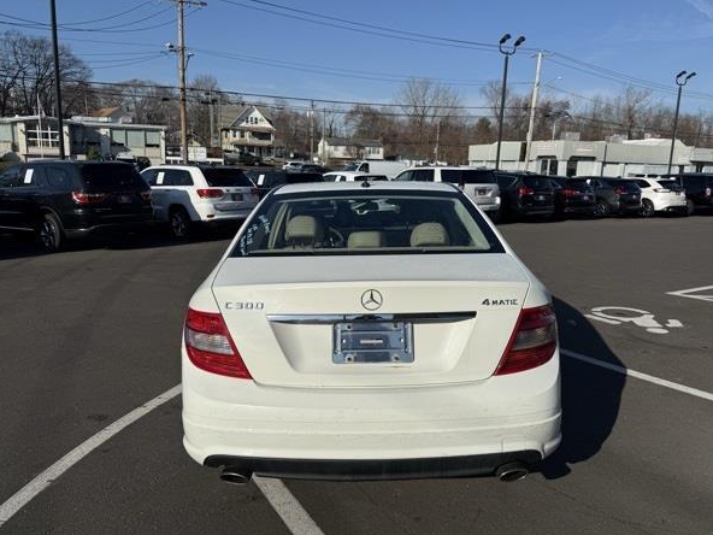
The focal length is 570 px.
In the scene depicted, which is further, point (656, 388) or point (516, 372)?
point (656, 388)

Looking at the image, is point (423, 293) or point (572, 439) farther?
point (572, 439)

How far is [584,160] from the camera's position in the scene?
62.8 meters

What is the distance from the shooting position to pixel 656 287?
8729 millimetres

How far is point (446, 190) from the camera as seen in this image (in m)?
3.96

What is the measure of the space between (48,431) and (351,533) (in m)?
2.19

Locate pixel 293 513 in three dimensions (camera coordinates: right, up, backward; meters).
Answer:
(-0.31, -1.22, -2.85)

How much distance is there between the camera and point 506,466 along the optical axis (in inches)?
100

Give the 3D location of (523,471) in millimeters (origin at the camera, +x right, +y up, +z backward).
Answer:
(743, -909, -2551)

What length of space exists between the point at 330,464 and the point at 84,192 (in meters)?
10.1

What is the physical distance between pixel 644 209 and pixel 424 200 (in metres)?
24.2

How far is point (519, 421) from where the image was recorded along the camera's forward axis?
250cm

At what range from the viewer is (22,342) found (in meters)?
5.53

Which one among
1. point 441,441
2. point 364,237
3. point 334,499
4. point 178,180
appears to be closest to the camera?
point 441,441

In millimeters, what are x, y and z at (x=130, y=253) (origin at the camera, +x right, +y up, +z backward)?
(-4448, 274, -11327)

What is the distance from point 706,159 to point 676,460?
83264 mm

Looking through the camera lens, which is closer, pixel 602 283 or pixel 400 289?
pixel 400 289

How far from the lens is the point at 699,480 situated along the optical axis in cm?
316

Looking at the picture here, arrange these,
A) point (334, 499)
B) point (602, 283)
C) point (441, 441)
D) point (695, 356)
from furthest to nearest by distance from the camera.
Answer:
point (602, 283), point (695, 356), point (334, 499), point (441, 441)

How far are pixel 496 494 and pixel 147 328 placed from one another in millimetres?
4258

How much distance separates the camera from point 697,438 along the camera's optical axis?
3.66 metres

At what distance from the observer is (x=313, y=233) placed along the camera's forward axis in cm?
357

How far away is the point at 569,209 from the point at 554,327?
21.2 metres
